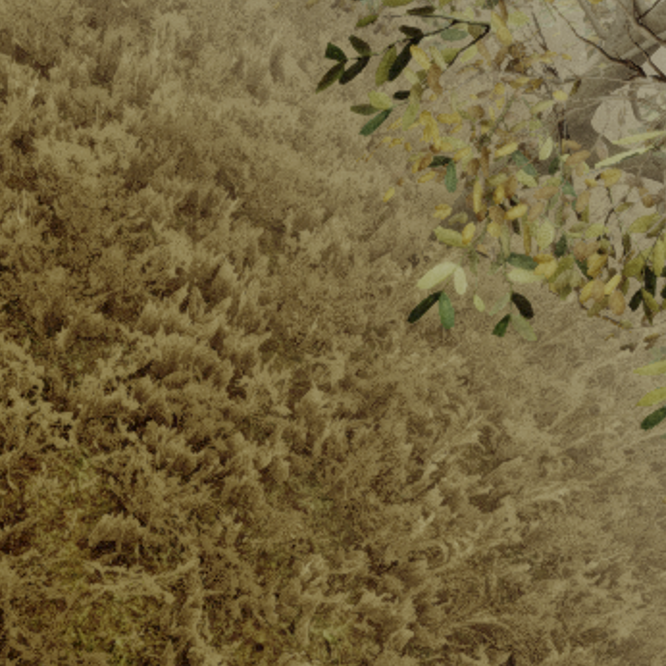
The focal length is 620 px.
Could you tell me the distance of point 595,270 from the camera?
7.17 feet

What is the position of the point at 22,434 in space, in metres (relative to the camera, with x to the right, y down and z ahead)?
(-1.79, 0.58, 3.34)

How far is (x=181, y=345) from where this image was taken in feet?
14.4

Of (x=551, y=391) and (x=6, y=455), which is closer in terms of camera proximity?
(x=6, y=455)

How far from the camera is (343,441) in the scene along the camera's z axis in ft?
13.4

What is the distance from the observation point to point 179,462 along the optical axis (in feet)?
13.3

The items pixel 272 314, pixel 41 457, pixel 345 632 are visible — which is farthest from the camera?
pixel 272 314

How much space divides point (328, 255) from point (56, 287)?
2.71m

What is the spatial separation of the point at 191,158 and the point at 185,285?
1264mm

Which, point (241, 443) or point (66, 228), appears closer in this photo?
point (241, 443)

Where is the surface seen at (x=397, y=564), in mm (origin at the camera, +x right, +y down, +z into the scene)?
(489, 1776, 4527)

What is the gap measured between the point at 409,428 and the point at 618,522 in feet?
7.00

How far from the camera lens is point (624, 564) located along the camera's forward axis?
204 inches

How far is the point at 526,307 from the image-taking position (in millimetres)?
2430

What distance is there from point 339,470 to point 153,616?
64.1 inches

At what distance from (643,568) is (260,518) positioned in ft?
11.4

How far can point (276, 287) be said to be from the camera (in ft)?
16.8

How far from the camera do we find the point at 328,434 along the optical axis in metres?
4.53

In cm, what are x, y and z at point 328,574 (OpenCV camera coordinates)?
(-3, 172, 415)

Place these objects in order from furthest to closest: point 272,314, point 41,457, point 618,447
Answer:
point 618,447, point 272,314, point 41,457

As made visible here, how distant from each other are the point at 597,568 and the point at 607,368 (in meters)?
2.28

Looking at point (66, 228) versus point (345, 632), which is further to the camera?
point (66, 228)

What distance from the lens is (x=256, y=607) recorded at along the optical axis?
12.3ft
